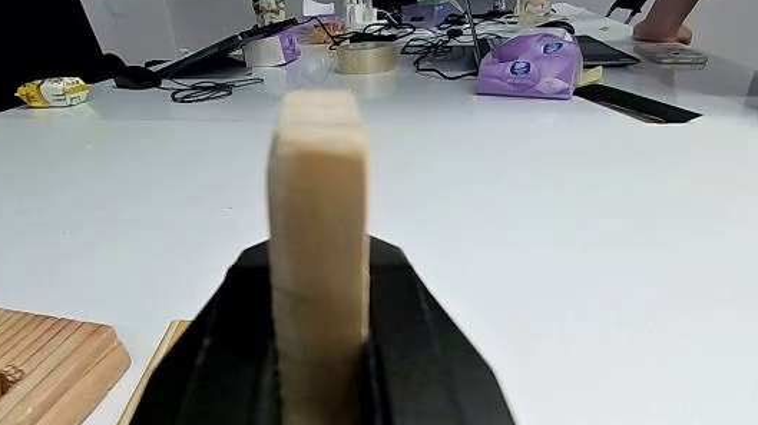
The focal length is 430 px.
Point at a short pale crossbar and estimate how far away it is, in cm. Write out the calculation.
Position in the image: (318, 282)
Edges: (272, 314), (368, 314)
Apparent span = 368 − 272 = 96 px
Physical span ≈ 1.4 cm
Distance = focal length × physical span / apparent span = 430 × 1.4 / 96 = 6.3 cm
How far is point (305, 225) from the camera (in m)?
0.057
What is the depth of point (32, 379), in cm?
16.3
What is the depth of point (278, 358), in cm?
6.4
